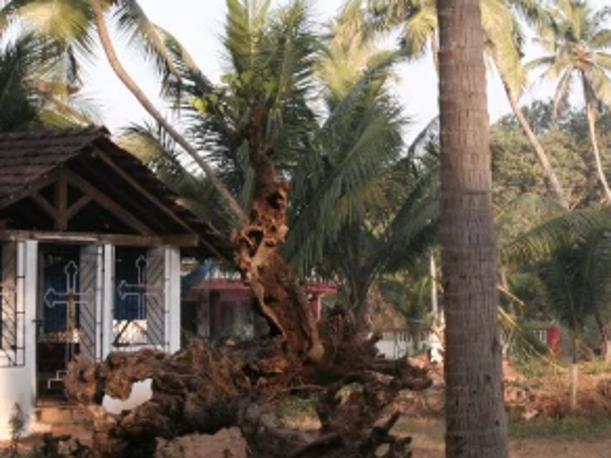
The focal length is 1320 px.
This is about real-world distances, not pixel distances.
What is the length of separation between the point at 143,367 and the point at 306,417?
25.3ft

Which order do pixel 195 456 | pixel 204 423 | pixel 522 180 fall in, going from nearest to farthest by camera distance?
pixel 204 423, pixel 195 456, pixel 522 180

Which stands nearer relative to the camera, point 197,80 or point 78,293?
point 78,293

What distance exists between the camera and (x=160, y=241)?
1793 centimetres

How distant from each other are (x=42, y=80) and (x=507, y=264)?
8.97 meters

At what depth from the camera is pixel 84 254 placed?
17930 mm

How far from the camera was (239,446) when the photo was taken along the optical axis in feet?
53.3

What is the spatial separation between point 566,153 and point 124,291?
32.7 m

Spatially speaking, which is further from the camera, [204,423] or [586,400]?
[586,400]

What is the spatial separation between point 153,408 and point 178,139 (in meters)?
10.5

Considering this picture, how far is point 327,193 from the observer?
2086 cm

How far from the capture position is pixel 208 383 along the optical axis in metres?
11.1

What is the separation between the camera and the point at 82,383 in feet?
41.3

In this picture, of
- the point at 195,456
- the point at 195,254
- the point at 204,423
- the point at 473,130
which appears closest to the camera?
the point at 473,130

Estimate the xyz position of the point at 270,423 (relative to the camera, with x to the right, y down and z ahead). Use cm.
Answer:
(-25, 143, 980)

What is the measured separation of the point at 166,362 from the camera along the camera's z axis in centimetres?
1189

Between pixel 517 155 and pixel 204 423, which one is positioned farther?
pixel 517 155

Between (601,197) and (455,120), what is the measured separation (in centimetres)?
4277

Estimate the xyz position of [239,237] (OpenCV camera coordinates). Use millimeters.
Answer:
(-496, 65, 10294)

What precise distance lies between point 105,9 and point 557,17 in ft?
61.1

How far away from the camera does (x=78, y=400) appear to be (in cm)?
1265

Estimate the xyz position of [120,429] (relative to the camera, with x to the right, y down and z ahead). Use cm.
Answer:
(-167, 183, 1229)

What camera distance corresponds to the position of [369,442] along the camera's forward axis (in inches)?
342
